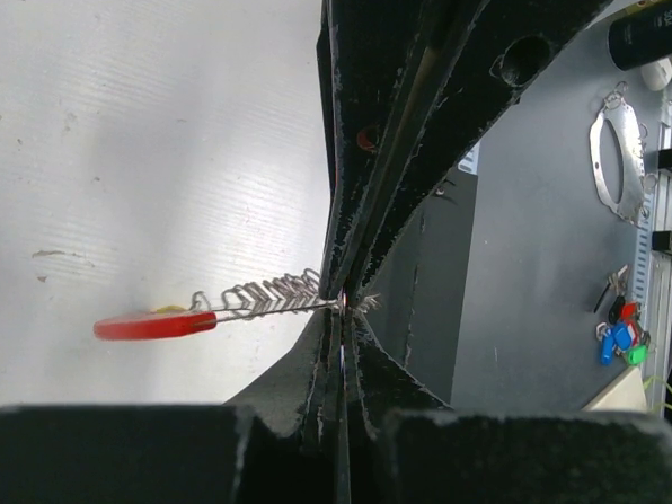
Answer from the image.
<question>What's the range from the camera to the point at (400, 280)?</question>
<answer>45.8cm</answer>
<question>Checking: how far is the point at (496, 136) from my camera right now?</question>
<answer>52.7cm</answer>
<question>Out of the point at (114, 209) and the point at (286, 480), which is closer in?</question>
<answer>the point at (286, 480)</answer>
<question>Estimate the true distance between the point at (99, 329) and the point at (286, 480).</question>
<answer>31.2cm</answer>
